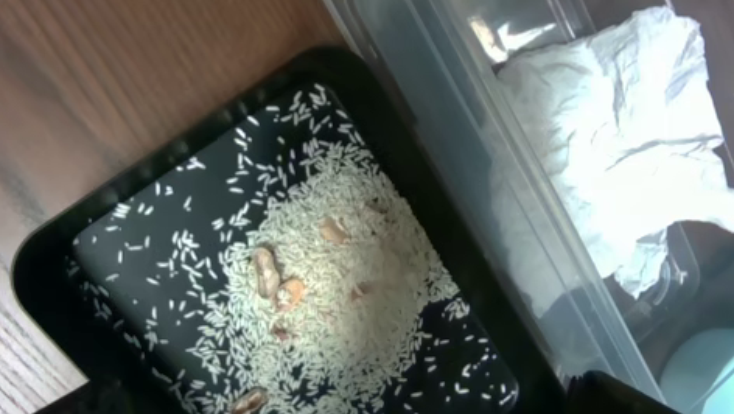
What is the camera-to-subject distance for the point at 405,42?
0.266 metres

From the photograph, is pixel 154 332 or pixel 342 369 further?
pixel 342 369

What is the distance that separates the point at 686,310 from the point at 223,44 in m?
0.349

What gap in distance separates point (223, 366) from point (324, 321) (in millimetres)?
60

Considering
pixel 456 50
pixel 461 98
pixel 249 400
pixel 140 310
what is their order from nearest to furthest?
1. pixel 456 50
2. pixel 461 98
3. pixel 140 310
4. pixel 249 400

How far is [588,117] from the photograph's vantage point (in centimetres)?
30.0

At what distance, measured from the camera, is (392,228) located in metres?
0.292

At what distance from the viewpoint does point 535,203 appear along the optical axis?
0.217 m

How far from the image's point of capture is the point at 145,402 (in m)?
0.253

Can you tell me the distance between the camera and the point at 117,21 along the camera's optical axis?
240mm

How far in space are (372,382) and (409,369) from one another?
2.5 cm

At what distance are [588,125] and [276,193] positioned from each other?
18.5 cm

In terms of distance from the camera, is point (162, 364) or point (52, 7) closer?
point (52, 7)

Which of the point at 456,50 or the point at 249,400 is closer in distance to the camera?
the point at 456,50

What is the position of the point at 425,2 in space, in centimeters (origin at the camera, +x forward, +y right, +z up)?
(19.8, 2.2, 7.9)

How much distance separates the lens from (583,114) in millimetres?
300

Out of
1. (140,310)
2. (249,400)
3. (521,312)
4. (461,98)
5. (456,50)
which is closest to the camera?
(456,50)

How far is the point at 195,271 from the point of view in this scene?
25.9 cm

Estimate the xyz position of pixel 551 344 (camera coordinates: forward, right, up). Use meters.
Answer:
(0.328, 0.119, -0.089)

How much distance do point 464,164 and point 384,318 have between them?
0.328 feet

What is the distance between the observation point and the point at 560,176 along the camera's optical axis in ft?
0.998

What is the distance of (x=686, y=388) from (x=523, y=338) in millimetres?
116

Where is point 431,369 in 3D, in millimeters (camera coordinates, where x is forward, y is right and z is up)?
(312, 40, -101)
